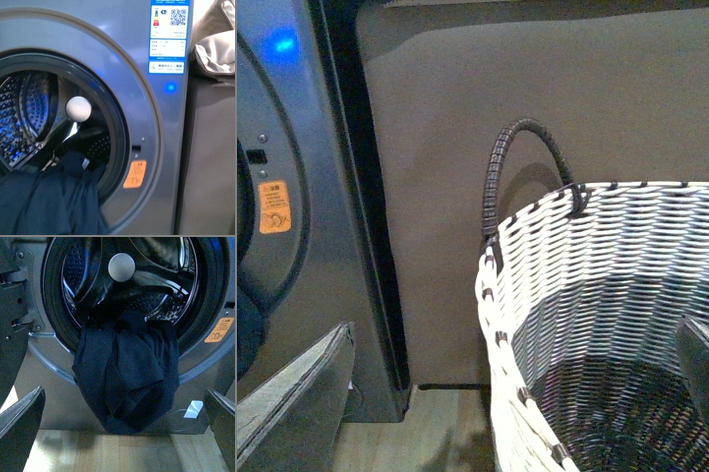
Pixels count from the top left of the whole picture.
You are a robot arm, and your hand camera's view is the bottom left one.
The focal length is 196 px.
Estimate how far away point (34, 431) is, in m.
0.089
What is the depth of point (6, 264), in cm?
33.2
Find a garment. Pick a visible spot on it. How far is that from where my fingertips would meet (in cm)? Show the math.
Where the fingertips would meet: pixel (124, 392), depth ≈ 10.2 cm
Garment: pixel (126, 369), depth ≈ 42.4 cm
Forward = object depth - fingertip depth = 42.4 - 10.2 = 32.2 cm
Right of the fingertips ≈ 3.8 cm
Down from the fingertips ≈ 0.9 cm
Distance = √(forward² + right² + down²) = √(32.2² + 3.8² + 0.9²) = 32.4 cm
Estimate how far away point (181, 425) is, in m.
0.656
